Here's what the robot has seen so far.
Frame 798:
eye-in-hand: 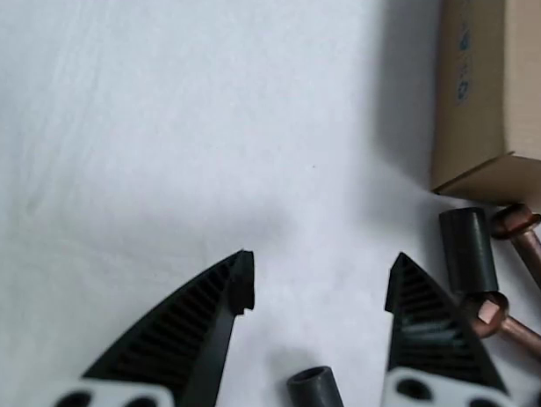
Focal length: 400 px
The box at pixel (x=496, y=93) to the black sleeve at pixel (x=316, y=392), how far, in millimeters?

approximately 120 mm

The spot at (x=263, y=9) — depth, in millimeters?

approximately 182 mm

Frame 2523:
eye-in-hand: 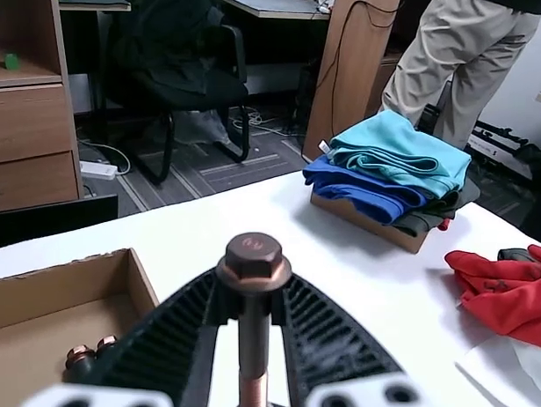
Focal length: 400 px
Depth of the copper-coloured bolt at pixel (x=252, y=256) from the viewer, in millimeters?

approximately 113 mm

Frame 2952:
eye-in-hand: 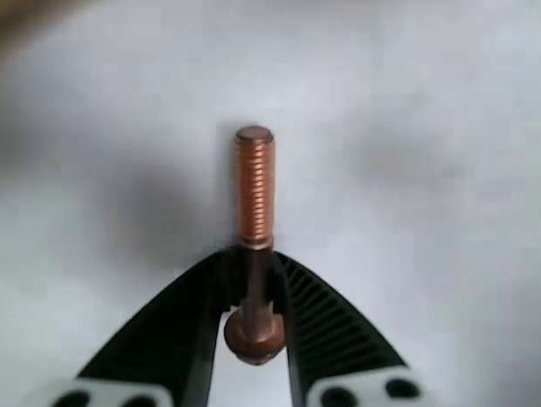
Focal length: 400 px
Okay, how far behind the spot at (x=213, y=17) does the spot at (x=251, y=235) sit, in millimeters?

approximately 29 mm

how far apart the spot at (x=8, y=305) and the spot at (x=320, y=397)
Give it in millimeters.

approximately 123 mm

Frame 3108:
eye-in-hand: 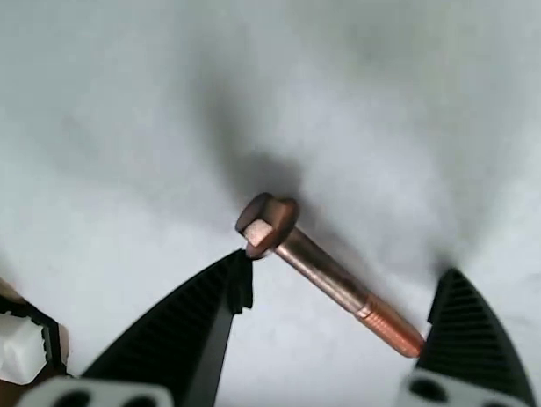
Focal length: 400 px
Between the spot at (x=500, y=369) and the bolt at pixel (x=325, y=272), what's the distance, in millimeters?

approximately 57 mm

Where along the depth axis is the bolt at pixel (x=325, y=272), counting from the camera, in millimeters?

approximately 131 mm

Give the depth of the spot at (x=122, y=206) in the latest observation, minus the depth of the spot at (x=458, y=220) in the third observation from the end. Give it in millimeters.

-369 mm

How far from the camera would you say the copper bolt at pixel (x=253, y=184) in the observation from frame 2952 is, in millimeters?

approximately 114 mm

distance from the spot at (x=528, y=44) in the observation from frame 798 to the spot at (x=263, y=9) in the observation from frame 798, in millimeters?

approximately 107 mm

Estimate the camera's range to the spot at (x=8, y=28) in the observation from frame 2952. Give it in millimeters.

approximately 89 mm

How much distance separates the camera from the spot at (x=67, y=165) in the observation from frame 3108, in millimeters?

approximately 148 mm

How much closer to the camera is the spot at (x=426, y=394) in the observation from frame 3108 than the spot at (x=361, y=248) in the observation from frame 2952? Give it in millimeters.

64 mm

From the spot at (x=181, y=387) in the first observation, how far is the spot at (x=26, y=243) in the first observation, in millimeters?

approximately 105 mm

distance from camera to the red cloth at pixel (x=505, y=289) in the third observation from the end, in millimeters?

approximately 370 mm

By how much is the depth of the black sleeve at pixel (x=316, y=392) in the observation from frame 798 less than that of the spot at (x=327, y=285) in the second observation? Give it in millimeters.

253 mm

